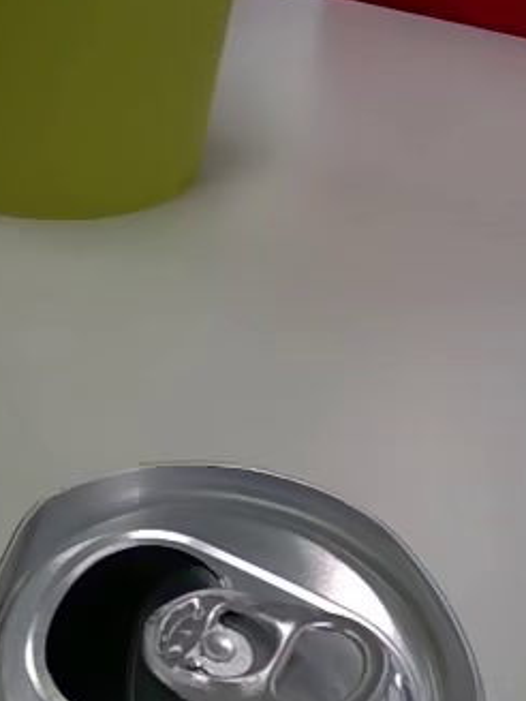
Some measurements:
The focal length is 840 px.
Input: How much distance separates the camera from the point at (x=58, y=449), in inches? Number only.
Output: 10.1
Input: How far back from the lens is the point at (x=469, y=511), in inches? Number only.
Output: 10.3
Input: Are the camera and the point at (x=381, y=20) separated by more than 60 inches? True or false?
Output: false
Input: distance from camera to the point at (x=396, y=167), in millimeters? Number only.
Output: 497
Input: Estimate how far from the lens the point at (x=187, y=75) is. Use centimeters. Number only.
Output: 38.9
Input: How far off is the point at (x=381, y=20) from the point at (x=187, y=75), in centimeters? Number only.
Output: 45.3
